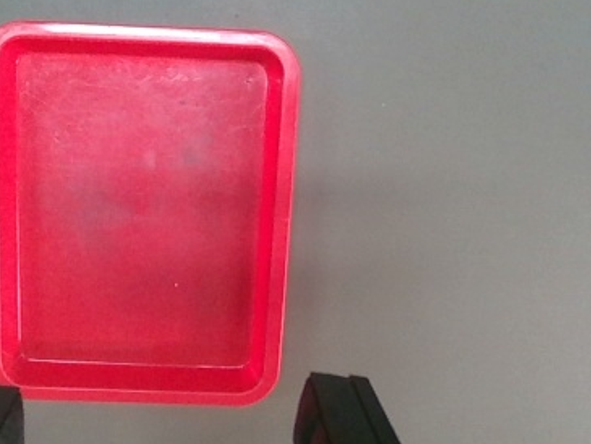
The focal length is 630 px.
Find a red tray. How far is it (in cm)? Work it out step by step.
Pixel: (138, 145)
Opposite edges: (128, 400), (141, 27)
Span in pixels = sqrt((141 - 128)^2 + (400 - 27)^2) = 373 px
Physical span: about 33.1 cm
Depth = focal length * physical span / span in pixels = 630 * 33.1 / 373 = 55.9 cm
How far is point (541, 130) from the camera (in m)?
0.56
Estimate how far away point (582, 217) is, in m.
0.57
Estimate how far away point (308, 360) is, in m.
0.59
